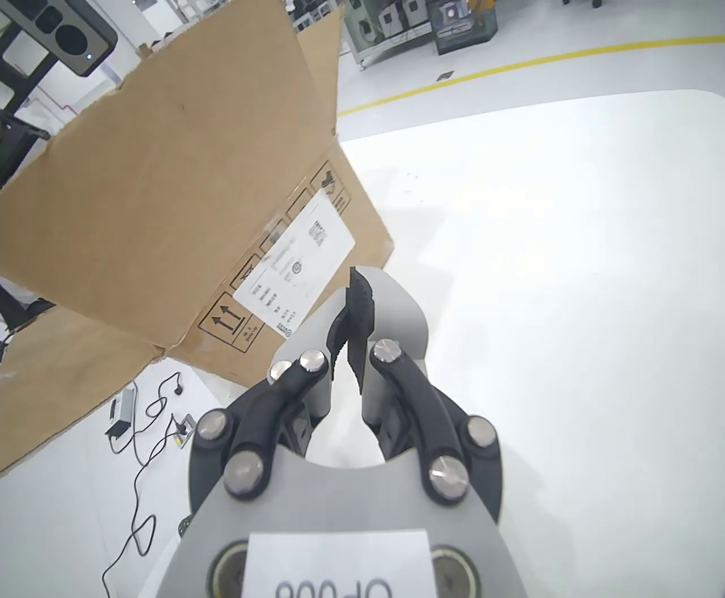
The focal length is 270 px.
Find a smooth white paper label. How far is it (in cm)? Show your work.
Pixel: (283, 287)
Edge pixels: (259, 317), (340, 217)
Span in the image = sqrt((340 - 259)^2 + (317 - 217)^2) = 129 px
Actual span ≈ 12.4 cm
Depth = focal length * actual span / span in the image = 270 * 12.4 / 129 = 26.0 cm
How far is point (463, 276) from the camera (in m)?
0.292
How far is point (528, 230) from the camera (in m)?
0.282
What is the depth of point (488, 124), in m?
0.418
